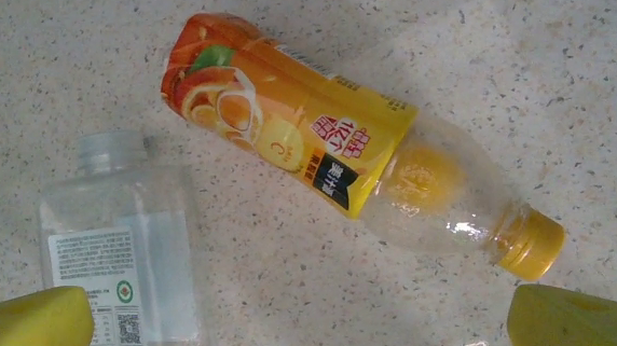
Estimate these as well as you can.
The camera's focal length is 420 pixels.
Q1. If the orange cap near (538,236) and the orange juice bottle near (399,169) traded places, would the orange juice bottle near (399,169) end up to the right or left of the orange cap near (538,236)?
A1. right

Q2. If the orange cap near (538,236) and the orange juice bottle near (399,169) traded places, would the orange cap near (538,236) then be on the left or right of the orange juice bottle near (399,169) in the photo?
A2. left

